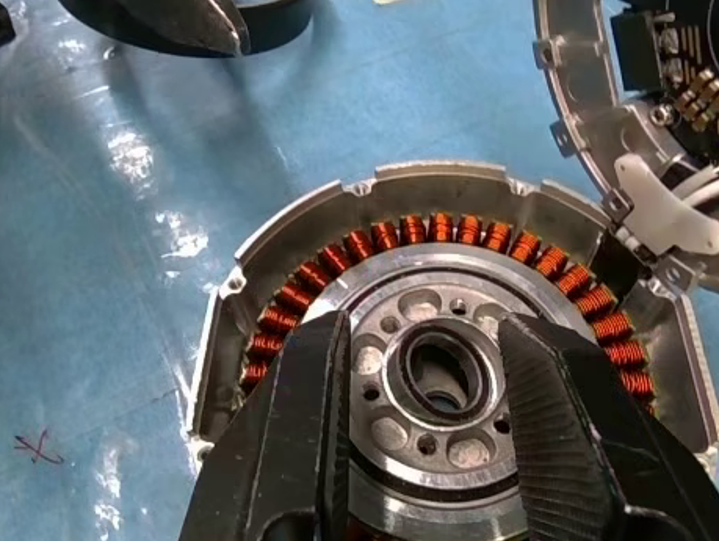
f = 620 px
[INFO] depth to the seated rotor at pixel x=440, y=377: 116 millimeters
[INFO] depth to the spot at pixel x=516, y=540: 94 millimeters
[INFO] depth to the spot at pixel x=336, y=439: 68 millimeters
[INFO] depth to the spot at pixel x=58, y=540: 133 millimeters
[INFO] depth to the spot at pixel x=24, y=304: 165 millimeters
